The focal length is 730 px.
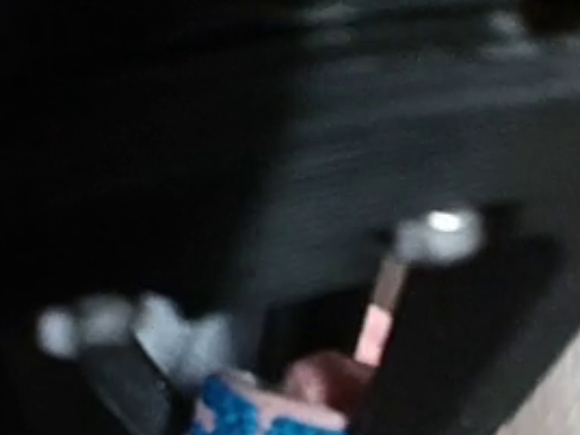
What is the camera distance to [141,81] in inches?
1.27

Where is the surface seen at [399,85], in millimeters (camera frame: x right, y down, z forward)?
(5, -7, 36)

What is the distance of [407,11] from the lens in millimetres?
36

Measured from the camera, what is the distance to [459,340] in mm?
54

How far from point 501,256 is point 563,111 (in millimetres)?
14

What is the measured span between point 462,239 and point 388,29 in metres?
0.014

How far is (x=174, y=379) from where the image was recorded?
0.085 metres

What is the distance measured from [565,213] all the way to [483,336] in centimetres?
1.3

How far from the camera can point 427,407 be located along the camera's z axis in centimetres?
5.8

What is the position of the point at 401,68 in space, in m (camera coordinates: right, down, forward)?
(0.005, -0.007, 0.035)

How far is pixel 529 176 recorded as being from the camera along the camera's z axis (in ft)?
0.135

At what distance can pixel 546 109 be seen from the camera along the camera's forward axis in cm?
3.9

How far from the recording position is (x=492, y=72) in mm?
37

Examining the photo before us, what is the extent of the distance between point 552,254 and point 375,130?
0.059ft

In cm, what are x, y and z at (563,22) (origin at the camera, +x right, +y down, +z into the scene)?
(1.5, -1.1, 3.8)

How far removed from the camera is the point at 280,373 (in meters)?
0.086
